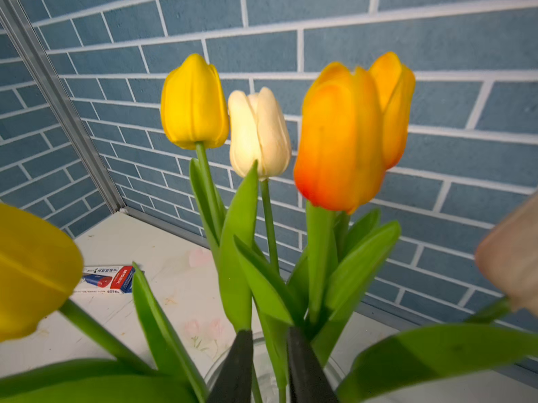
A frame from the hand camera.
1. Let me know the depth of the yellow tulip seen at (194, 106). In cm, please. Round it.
11
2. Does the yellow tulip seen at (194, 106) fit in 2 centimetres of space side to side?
no
